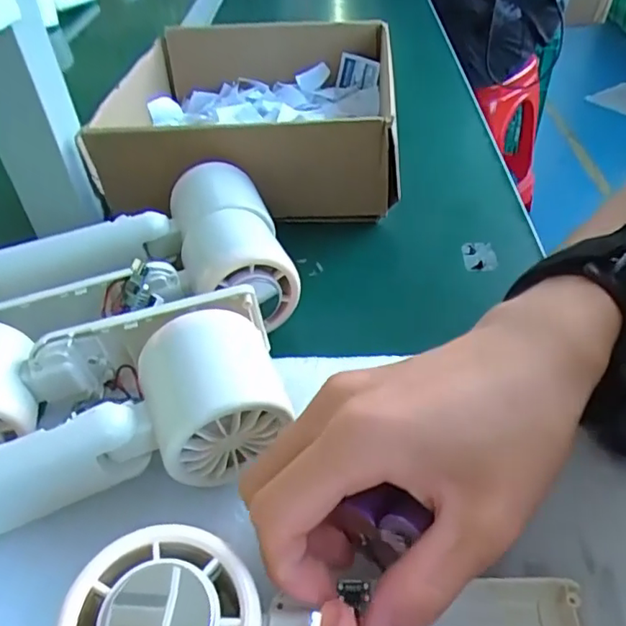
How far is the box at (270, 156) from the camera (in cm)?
46.1
